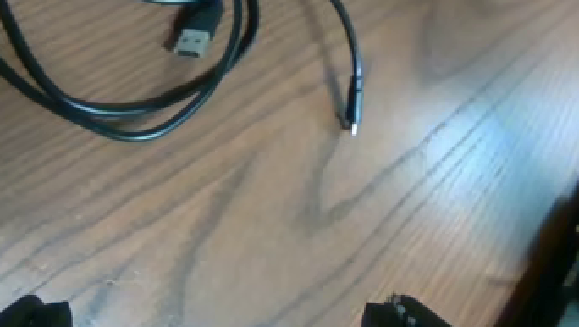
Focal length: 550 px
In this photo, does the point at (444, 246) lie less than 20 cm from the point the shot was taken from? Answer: no
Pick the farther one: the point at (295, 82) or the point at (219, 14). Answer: the point at (295, 82)
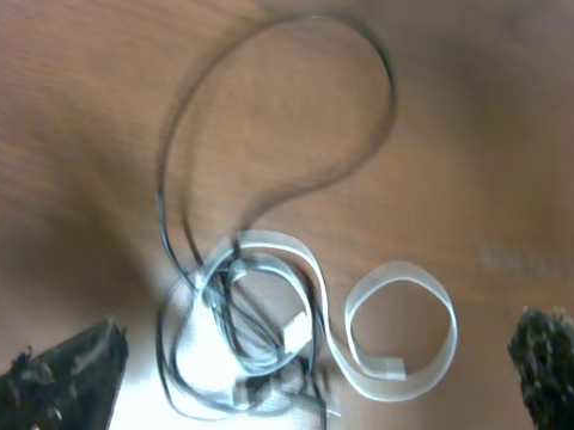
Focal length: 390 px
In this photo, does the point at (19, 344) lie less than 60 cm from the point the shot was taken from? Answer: yes
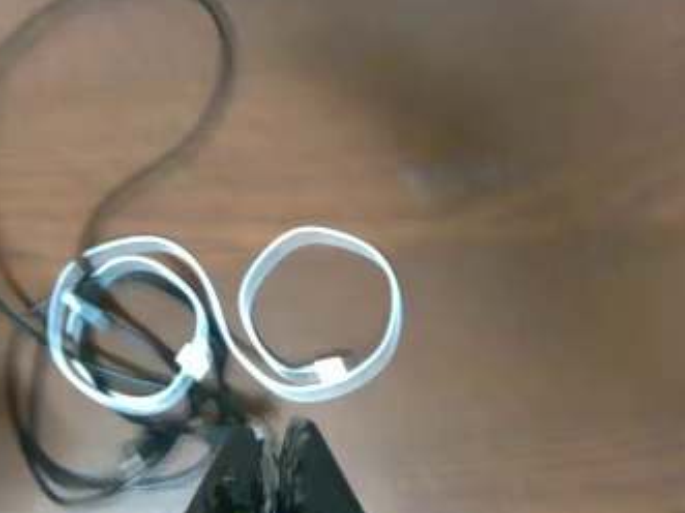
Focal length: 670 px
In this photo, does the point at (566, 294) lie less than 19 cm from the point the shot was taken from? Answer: no
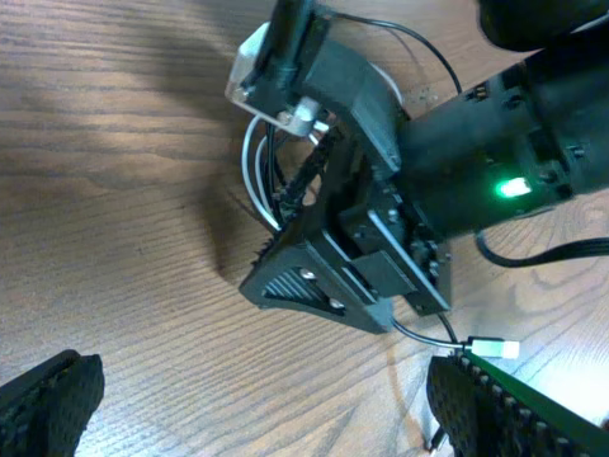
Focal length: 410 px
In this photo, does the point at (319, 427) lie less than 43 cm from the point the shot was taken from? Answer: yes
